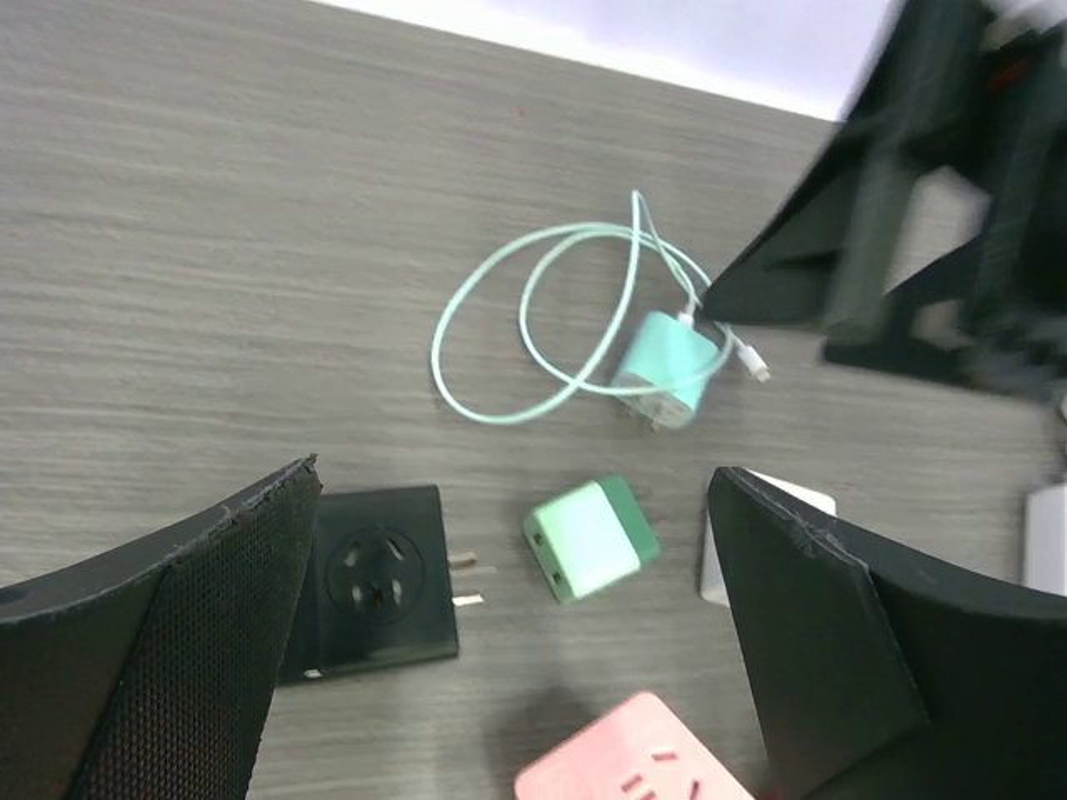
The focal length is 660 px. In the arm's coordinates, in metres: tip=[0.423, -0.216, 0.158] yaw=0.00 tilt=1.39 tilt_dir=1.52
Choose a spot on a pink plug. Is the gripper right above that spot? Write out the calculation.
Pink plug: pixel (639, 754)
Spot straight below the gripper: (457, 572)
Offset right in the image ≈ 0.063 m
Offset up in the image ≈ -0.053 m
Image right, in the arm's axes = (cos(yaw), sin(yaw)) = (cos(0.00), sin(0.00)) = (1.000, 0.000)
Image up, in the arm's axes = (-sin(yaw), cos(yaw)) = (0.000, 1.000)
Move = offset right * image right + offset up * image up = 0.063 * (1.000, 0.000) + (-0.053) * (0.000, 1.000) = (0.063, -0.053) m
Goal = tip + move = (0.423, -0.216) + (0.063, -0.053) = (0.486, -0.269) m
Distance to move = sqrt(0.063^2 + (-0.053)^2) = 0.082 m
Lined up (within 0.02 m)? 0.082 >= 0.02, so no
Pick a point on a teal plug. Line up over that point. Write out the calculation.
Teal plug: pixel (591, 537)
Spot straight below the gripper: (457, 572)
Offset right in the image ≈ 0.060 m
Offset up in the image ≈ 0.027 m
Image right, in the arm's axes = (cos(yaw), sin(yaw)) = (cos(0.00), sin(0.00)) = (1.000, 0.000)
Image up, in the arm's axes = (-sin(yaw), cos(yaw)) = (0.000, 1.000)
Move = offset right * image right + offset up * image up = 0.060 * (1.000, 0.000) + 0.027 * (0.000, 1.000) = (0.060, 0.027) m
Goal = tip + move = (0.423, -0.216) + (0.060, 0.027) = (0.483, -0.189) m
Distance to move = sqrt(0.060^2 + 0.027^2) = 0.066 m
Lined up before moving (within 0.02 m)? 0.066 >= 0.02, so no
